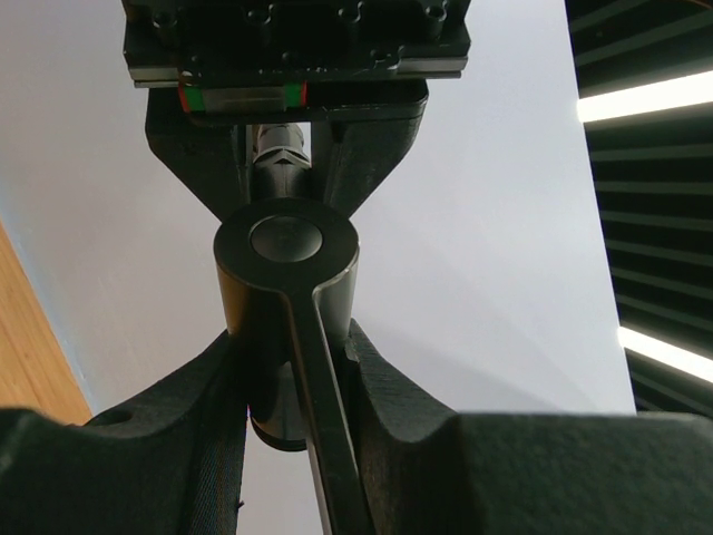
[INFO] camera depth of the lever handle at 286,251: 99 millimetres.
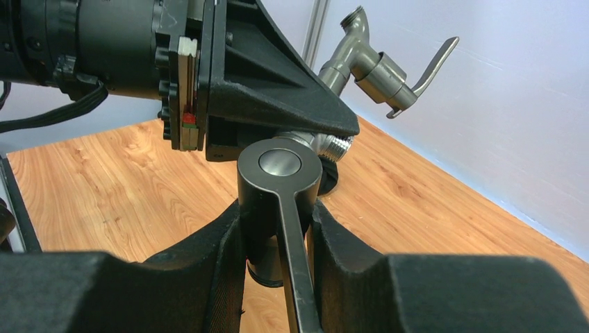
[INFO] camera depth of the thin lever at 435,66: 221 millimetres.
